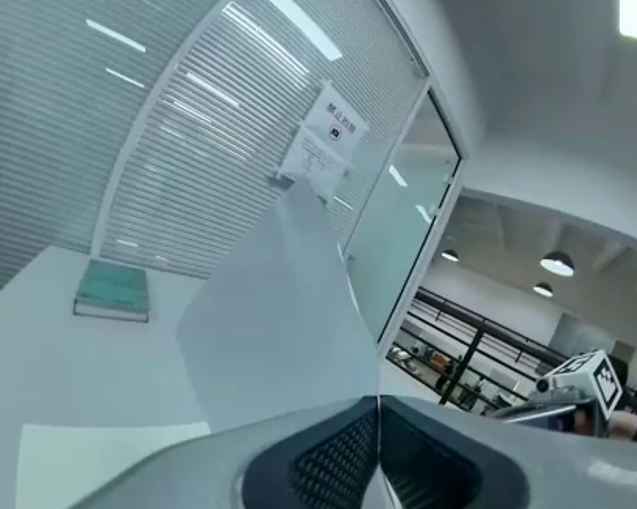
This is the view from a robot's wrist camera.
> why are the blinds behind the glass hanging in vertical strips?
they aren't vertical strips, the blinds are made of many thin horizontal slats that look tilted because the camera is angled.
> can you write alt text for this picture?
a gripper with dark textured fingertips holds a white sheet above a white table, with a glass-walled office in the background.
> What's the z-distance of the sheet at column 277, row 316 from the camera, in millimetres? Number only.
137
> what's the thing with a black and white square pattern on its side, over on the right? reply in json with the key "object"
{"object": "white cube with a black and white marker"}
